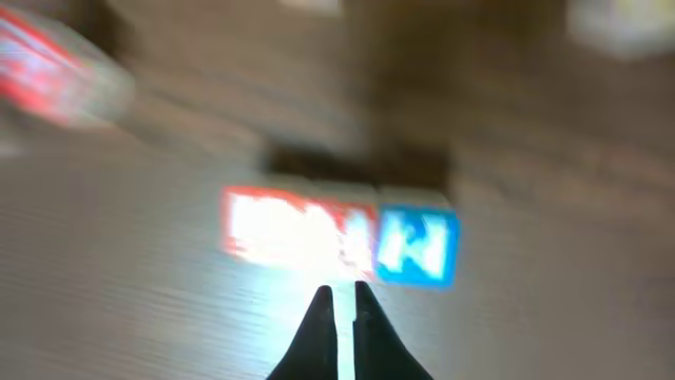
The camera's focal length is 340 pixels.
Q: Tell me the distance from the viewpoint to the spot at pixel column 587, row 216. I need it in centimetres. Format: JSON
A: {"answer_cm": 15.3}
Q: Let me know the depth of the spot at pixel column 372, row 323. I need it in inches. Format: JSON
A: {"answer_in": 2.8}
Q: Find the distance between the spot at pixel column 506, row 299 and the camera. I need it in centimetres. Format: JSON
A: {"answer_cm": 16.5}
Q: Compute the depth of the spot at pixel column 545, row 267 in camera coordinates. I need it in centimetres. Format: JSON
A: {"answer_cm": 16.0}
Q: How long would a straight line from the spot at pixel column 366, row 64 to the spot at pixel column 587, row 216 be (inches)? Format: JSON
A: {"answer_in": 4.8}
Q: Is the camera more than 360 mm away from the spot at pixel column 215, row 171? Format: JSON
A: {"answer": false}
